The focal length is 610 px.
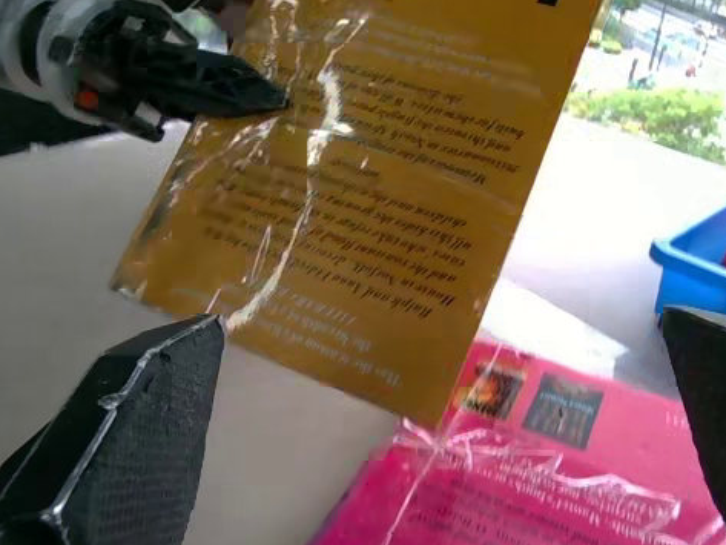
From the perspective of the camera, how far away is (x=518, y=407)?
270 mm

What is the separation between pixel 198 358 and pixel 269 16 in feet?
0.72

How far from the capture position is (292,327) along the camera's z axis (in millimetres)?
230

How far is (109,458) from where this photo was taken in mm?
65

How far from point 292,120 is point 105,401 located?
0.651 ft

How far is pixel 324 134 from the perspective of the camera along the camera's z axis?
0.798ft

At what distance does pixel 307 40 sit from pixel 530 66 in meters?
0.10

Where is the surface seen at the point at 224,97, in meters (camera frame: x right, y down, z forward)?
(-0.059, -0.075, 0.260)

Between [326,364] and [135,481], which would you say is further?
[326,364]

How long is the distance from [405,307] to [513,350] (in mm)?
95

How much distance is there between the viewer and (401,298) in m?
0.22

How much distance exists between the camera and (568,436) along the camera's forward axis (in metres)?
0.26

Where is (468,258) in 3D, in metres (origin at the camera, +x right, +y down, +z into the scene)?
(0.038, -0.005, 0.218)

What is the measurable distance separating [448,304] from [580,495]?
0.10 metres

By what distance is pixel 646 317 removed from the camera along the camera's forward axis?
0.42m

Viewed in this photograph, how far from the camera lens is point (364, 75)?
0.24 m

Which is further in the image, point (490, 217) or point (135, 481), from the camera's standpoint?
point (490, 217)

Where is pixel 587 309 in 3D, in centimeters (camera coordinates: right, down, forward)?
(16.0, 2.6, 42.7)

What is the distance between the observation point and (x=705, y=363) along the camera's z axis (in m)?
0.09

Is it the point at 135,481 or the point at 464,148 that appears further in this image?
the point at 464,148

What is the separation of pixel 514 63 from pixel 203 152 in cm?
13.7
